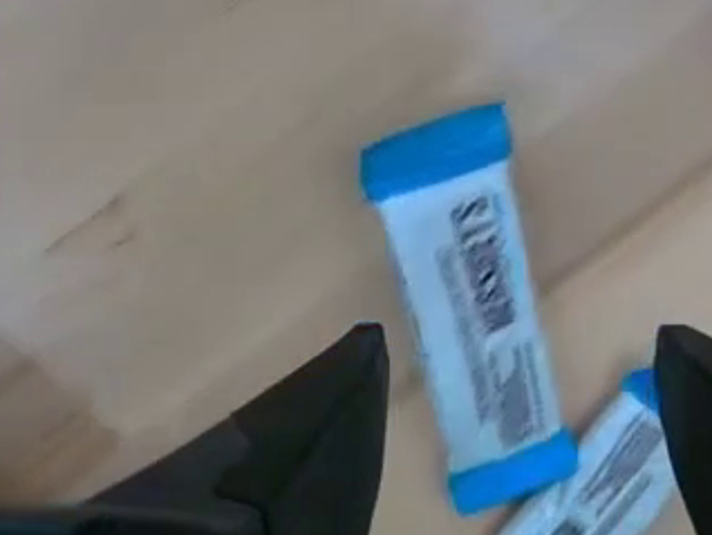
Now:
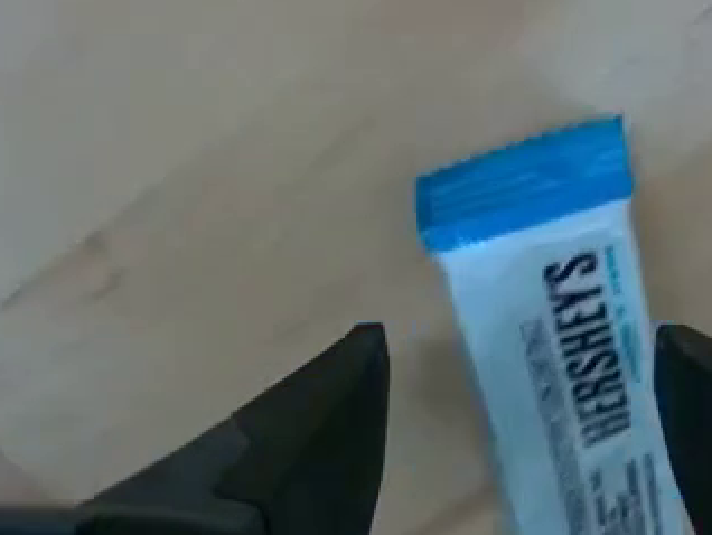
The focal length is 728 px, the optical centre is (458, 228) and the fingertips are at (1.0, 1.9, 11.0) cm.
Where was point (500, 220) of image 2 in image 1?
[418, 178]
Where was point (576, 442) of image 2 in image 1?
[478, 333]
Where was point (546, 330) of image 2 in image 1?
[454, 254]
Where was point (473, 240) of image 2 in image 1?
[401, 193]
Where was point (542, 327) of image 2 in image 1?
[451, 252]
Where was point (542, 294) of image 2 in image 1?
[450, 229]
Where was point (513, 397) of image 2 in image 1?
[433, 303]
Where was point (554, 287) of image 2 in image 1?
[458, 224]
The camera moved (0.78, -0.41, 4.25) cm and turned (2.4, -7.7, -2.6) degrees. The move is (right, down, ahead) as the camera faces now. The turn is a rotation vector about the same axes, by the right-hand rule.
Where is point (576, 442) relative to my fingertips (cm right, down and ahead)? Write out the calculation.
Same point in image 1: (478, 333)
Lens distortion: small
Corrected for the turn = (478, 333) rotated by (-2.4, 7.7, 2.6) degrees = (572, 369)
Disparity in y = 369 - 442 = -73 px
Pixels from centre = 369 - 228 = 141 px
Depth = (focal length * move down - pixels from centre * move ahead) / disparity = (728 * (-0.41) - 141 * 4.25) / (-73) = (-298.48 - 599.25) / (-73) = -897.73 / (-73) = 12.3 cm
Right of the camera = (x - centre x) * depth / focal length = (576 - 458) * 12.3 / 728 = 2.0 cm
Down from the camera = (y - centre y) * depth / focal length = (442 - 228) * 12.3 / 728 = 3.6 cm
Offset = (right, down, depth) - fingertips = (2.0, 3.6, 12.3) - (1.0, 1.9, 11.0) = (1.0, 1.7, 1.3) cm
Between the fingers? no
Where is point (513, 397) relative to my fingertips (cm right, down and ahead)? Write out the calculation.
Same point in image 1: (433, 303)
Lens distortion: small
Corrected for the turn = (433, 303) rotated by (-2.4, 7.7, 2.6) degrees = (527, 335)
Disparity in y = 335 - 397 = -62 px
Pixels from centre = 335 - 228 = 107 px
Depth = (focal length * move down - pixels from centre * move ahead) / disparity = (728 * (-0.41) - 107 * 4.25) / (-62) = (-298.48 - 454.75) / (-62) = -753.23 / (-62) = 12.1 cm
Right of the camera = (x - centre x) * depth / focal length = (513 - 458) * 12.1 / 728 = 0.9 cm
Down from the camera = (y - centre y) * depth / focal length = (397 - 228) * 12.1 / 728 = 2.8 cm
Offset = (right, down, depth) - fingertips = (0.9, 2.8, 12.1) - (1.0, 1.9, 11.0) = (-0.1, 0.9, 1.1) cm
Between the fingers? maybe
